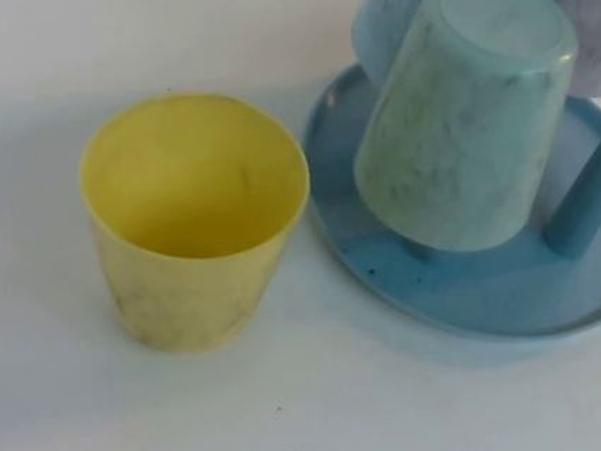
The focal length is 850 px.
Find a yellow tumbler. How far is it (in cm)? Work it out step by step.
Location: (193, 179)
Endpoints: (172, 96), (235, 333)
Size in pixels = √((235 − 172)² + (333 − 96)²) = 245 px
True size ≈ 10.2 cm
Depth = focal length × true size / size in pixels = 850 × 10.2 / 245 = 35.4 cm
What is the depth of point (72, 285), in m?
0.378
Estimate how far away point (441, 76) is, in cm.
28.9
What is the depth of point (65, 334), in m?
0.362
